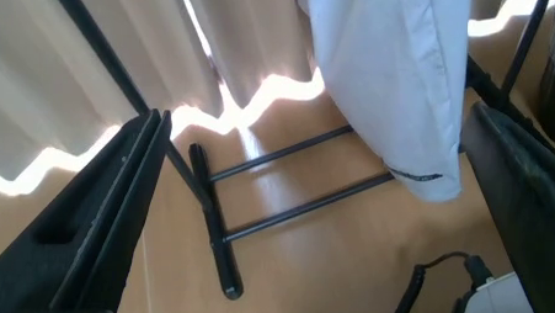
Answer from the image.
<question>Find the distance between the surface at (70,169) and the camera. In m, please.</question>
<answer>1.045 metres.</answer>
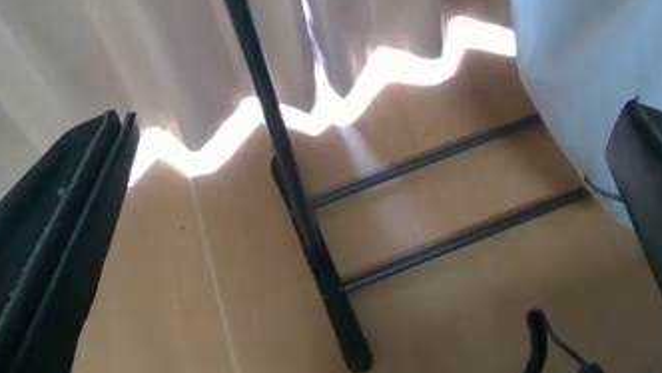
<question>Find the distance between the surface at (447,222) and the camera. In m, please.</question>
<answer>1.015 metres.</answer>
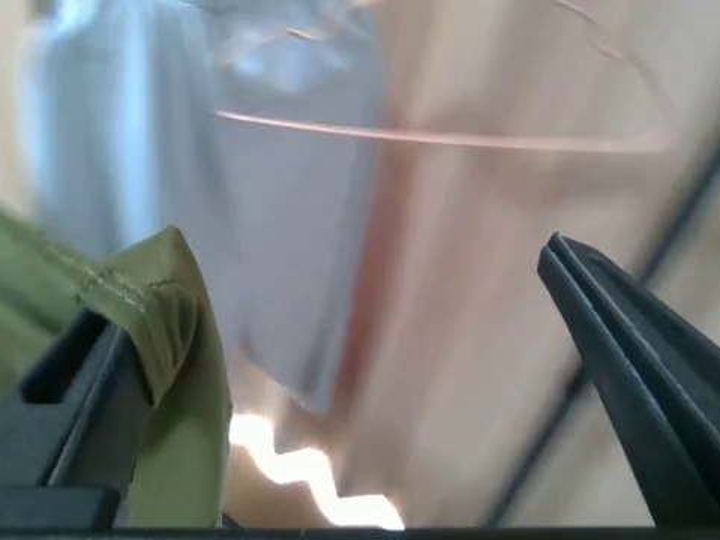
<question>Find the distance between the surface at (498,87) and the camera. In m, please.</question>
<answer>0.616 metres.</answer>
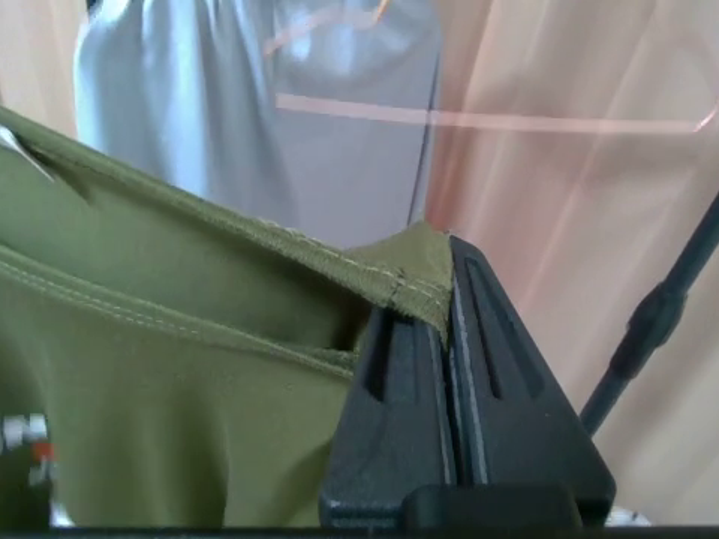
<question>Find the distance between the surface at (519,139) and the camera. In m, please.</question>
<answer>0.645 metres.</answer>
